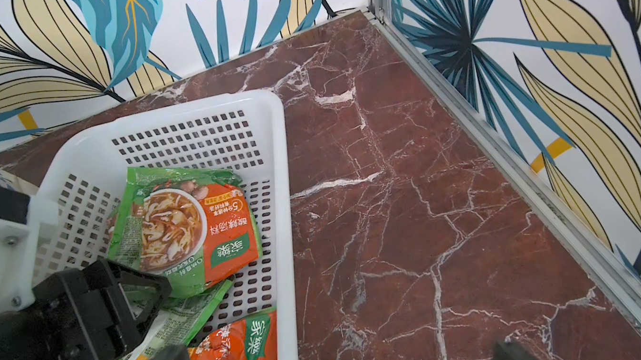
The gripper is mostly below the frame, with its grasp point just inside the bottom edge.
Prompt: Along the approach direction, how far is the bag at [186, 229] past the fingertips? Tell me briefly.
Response: Around 0.247 m forward.

Prompt: What lateral offset separates the white basket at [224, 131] from the gripper's fingertips? Tell me briefly.
Response: About 0.143 m to the left.

Prompt: How far does the arm still need to advance before the fingertips are even with the white basket? Tell me briefly.
Response: 0.310 m from the fingertips.

